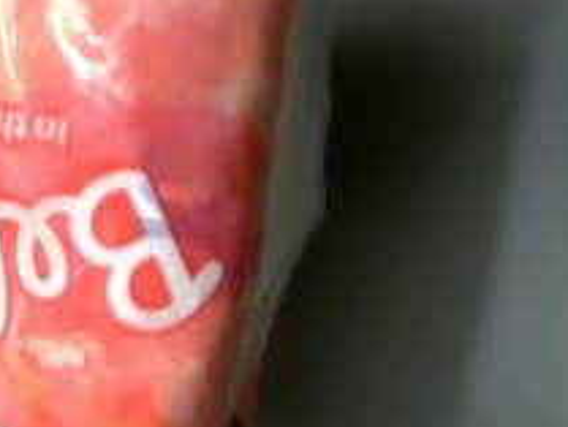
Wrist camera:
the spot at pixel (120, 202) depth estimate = 68 mm
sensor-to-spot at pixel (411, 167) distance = 112 mm
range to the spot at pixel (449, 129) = 111 mm
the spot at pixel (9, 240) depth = 69 mm
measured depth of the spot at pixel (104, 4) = 65 mm
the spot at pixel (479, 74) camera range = 110 mm
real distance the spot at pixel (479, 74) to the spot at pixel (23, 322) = 64 mm
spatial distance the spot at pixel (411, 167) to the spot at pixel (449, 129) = 6 mm
